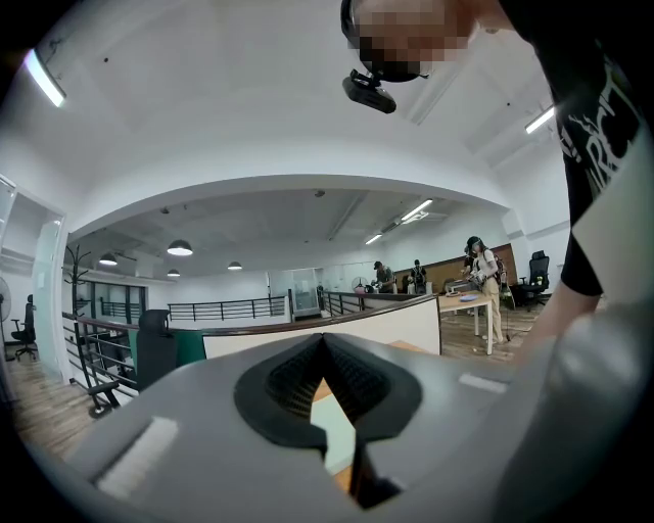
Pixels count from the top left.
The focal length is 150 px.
Can you tell if the spot at pixel <464, 306> is closer to the camera than the spot at pixel <218, 152>? Return a boolean.
False
What is the depth value of the spot at pixel <222, 139> in cm?
About 107.9 centimeters
If I'm looking through this camera, how far away is the spot at pixel <229, 150> in cm?
About 107.3 centimeters
How much depth separates the spot at pixel <274, 140> from the spot at pixel <446, 226> in cm?
About 301.5 centimeters
Depth estimate for the spot at pixel <203, 357>, please. (Unit: cm)
About 78.5 centimeters
